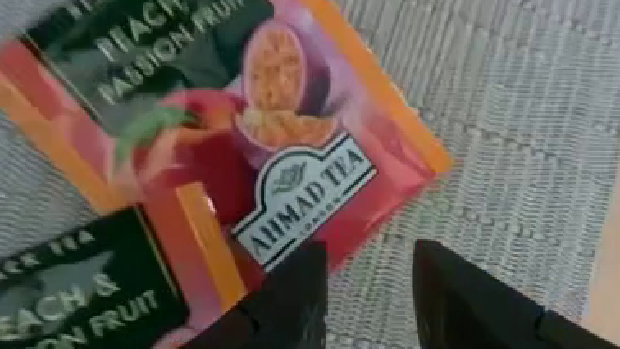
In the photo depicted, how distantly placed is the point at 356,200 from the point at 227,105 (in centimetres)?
3.4

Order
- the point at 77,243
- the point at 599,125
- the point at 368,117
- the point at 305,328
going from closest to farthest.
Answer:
the point at 305,328
the point at 77,243
the point at 368,117
the point at 599,125

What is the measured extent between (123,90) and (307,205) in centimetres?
4.3

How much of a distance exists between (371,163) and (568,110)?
0.06m

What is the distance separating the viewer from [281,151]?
0.358 ft

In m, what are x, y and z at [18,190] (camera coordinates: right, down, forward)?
(-0.055, 0.003, 0.098)

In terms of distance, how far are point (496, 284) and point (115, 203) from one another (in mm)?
68

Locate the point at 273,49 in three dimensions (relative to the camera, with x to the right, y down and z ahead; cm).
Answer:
(-0.8, -2.6, 11.0)

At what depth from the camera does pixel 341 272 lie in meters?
0.12

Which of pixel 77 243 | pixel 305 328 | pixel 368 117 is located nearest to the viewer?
pixel 305 328

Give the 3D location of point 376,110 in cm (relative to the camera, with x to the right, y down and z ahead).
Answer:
(1.5, -1.4, 11.7)

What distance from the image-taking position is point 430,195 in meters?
0.12

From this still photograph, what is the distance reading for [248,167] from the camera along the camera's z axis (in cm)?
10.7

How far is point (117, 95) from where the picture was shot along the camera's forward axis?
10.0cm

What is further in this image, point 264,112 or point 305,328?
point 264,112

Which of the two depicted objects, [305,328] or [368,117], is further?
[368,117]

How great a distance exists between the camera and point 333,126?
0.373 feet

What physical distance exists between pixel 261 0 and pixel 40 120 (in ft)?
0.16

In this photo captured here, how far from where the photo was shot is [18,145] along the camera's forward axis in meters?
0.10

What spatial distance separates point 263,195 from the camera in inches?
4.23

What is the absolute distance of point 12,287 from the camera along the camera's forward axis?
0.307ft

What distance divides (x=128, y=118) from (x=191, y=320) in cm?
4.0

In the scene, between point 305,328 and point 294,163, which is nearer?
point 305,328
